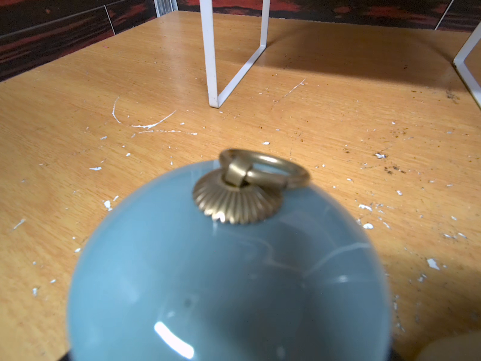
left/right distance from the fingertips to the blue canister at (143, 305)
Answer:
0.033 m to the left
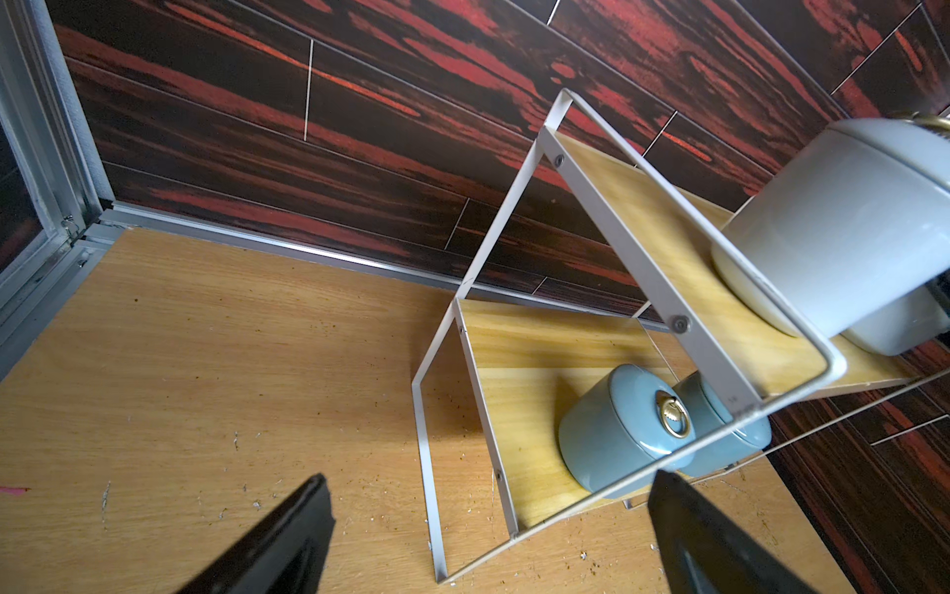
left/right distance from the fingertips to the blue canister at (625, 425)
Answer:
0.093 m to the right
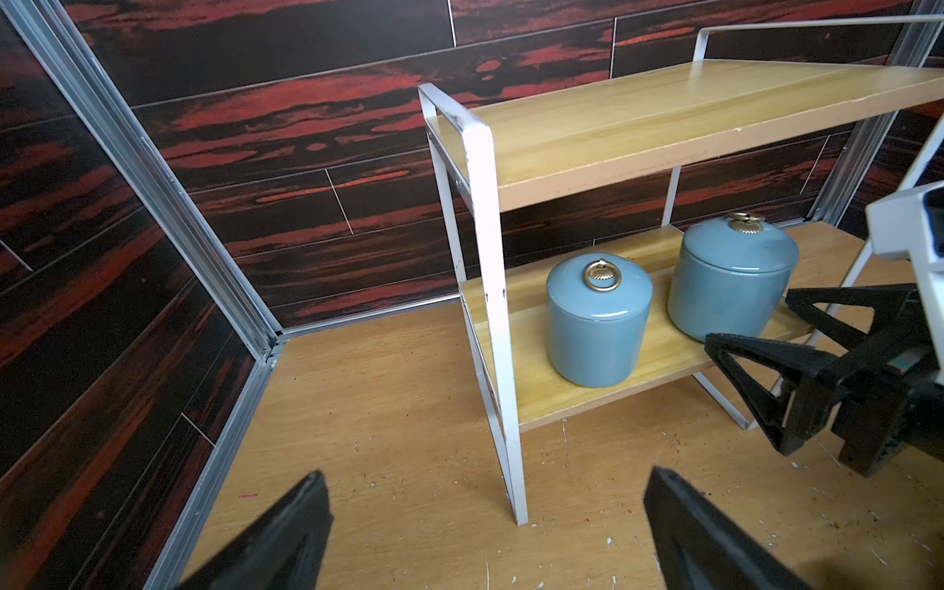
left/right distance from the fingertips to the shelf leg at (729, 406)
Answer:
0.301 m to the right
